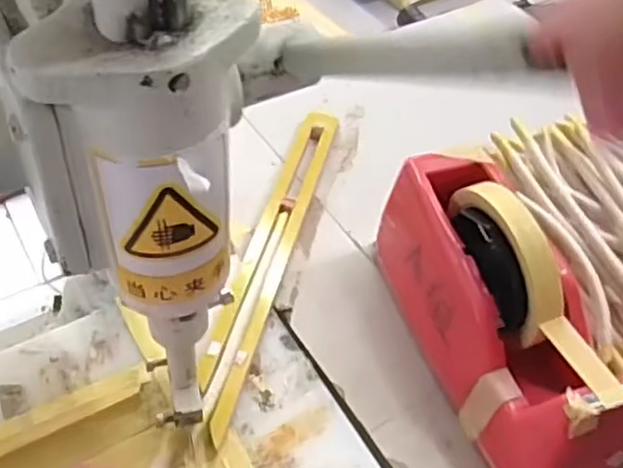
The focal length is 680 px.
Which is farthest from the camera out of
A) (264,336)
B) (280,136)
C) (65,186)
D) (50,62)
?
(280,136)

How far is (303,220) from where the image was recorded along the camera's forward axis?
0.525 metres

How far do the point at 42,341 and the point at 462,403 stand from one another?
27.0 cm

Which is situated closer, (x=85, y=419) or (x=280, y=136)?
(x=85, y=419)

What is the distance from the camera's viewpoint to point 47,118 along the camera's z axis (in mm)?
227

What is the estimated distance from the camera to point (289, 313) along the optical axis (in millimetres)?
476

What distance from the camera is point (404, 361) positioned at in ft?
1.507

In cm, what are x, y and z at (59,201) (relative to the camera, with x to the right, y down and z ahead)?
(-9.5, -1.2, 25.2)

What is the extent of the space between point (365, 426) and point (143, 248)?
0.216m

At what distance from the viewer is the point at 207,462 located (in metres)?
0.405

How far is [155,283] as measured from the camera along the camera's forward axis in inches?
11.42

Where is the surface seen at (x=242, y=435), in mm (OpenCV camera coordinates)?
(-42, 119, 418)

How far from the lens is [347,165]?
572mm

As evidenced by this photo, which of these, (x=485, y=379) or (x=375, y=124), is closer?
(x=485, y=379)

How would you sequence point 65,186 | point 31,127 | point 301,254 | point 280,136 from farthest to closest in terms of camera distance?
point 280,136 > point 301,254 > point 65,186 > point 31,127

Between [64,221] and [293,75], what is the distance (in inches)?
4.96

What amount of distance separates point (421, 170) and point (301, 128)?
6.98 inches

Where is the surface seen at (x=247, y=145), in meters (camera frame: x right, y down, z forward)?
(-0.056, -0.077, 0.584)

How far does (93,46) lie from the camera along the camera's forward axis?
21.1 centimetres

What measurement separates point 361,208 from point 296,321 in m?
0.115

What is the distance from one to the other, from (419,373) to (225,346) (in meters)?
0.126

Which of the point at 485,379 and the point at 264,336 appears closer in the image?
the point at 485,379

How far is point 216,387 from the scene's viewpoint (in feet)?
1.389
